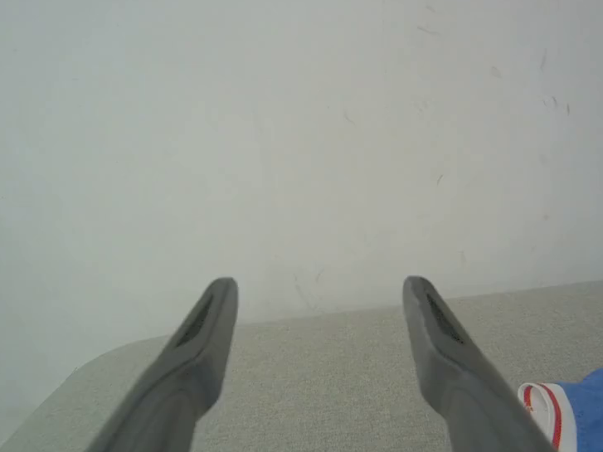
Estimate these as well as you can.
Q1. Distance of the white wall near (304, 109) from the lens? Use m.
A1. Close to 0.568 metres.

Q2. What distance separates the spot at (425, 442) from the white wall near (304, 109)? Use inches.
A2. It comes to 17.2 inches.

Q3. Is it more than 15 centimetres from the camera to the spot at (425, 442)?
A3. Yes.

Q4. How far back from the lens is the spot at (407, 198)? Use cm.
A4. About 59.5 centimetres from the camera.

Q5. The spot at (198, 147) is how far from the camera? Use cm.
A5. 60.4 centimetres or so.

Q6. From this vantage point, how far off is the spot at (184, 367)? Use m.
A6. Approximately 0.078 metres.

